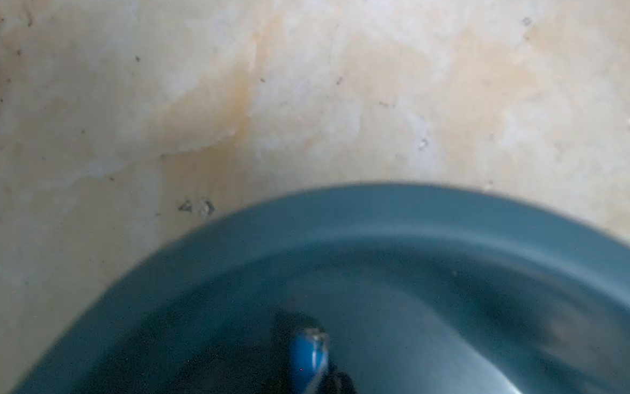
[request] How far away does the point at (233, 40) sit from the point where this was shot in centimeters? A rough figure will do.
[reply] 11
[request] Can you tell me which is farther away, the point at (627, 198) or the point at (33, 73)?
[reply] point at (33, 73)
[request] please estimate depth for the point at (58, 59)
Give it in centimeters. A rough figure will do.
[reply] 12
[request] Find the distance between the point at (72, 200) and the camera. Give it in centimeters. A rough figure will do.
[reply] 11
